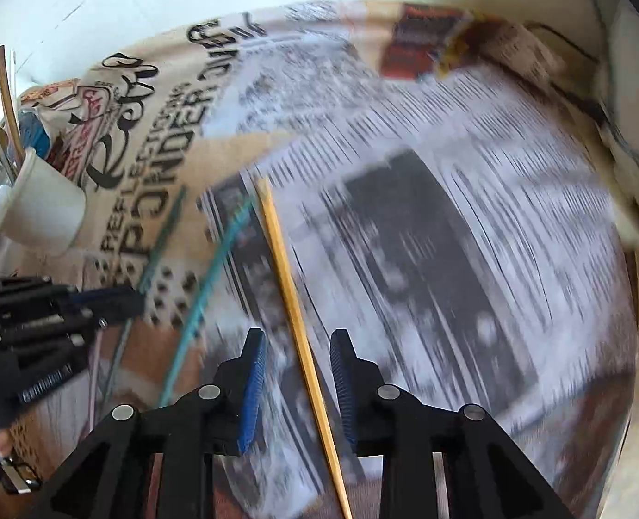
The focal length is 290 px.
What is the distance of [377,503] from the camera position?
11.1 centimetres

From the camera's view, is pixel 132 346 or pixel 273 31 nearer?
pixel 132 346

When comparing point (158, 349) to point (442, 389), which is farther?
point (158, 349)

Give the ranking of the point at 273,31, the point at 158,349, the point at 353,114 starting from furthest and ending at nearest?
the point at 273,31, the point at 353,114, the point at 158,349

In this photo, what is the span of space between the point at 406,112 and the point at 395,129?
23 mm

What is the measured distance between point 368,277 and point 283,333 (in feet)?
0.178

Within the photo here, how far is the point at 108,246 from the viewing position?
18.7 cm

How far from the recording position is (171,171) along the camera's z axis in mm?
200

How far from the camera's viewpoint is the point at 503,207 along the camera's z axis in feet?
0.507

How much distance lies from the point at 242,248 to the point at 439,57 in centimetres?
25.9

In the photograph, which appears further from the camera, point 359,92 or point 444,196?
point 359,92

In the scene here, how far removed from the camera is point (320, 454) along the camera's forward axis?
125mm

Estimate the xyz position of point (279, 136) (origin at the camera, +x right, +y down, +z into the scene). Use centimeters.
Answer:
(-2.8, -9.1, 19.5)

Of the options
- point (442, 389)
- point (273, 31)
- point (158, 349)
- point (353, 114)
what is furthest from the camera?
point (273, 31)

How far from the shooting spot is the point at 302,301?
0.153 m

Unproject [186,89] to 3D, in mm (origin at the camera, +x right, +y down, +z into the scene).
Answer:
(-136, -183, 241)

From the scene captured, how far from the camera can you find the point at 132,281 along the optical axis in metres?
0.173

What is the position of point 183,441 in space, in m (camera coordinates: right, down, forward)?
(-0.032, 0.045, 0.054)

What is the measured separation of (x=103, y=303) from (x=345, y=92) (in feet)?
0.776

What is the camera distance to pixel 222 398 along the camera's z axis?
0.072 m

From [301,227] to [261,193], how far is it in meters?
0.038

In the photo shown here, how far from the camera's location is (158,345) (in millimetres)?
155

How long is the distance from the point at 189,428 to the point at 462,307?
13.9 cm
